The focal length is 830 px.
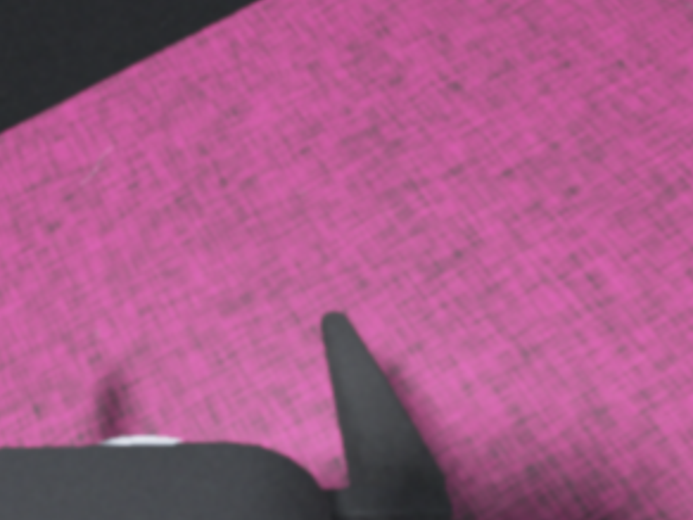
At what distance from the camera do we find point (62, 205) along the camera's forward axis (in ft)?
1.066

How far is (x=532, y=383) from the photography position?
0.287 metres

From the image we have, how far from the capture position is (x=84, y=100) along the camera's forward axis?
0.347 metres

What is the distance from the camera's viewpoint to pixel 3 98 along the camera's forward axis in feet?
4.314

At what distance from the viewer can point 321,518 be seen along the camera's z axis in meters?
0.113

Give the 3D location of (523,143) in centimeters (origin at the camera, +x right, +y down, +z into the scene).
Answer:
(6.7, -4.5, 32.6)

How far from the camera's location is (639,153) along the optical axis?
321 millimetres

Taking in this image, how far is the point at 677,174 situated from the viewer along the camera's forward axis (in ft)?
1.039

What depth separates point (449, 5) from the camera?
35.6 centimetres

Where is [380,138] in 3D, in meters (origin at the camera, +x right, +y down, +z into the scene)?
(0.013, -0.048, 0.330)

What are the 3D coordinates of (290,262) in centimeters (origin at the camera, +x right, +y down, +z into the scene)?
(-2.1, 0.1, 30.9)

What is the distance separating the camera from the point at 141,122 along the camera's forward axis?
340 millimetres
